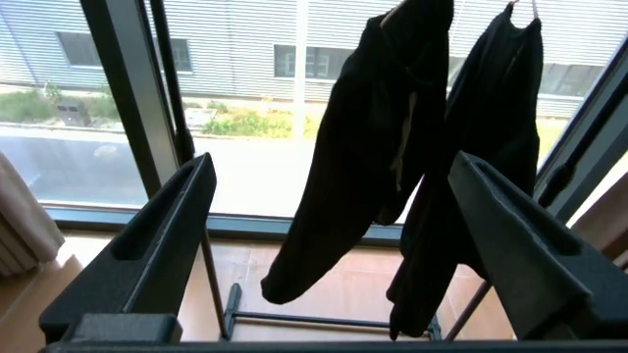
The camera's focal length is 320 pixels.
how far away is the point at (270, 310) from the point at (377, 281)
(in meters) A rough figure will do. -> 0.46 m
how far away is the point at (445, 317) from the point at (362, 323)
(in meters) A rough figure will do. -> 0.34 m
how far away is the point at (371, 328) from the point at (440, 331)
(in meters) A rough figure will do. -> 0.26 m
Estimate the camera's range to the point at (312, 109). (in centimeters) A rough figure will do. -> 116 cm
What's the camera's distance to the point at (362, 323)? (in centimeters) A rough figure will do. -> 120 cm
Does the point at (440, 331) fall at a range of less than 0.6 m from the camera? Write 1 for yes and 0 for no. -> 0
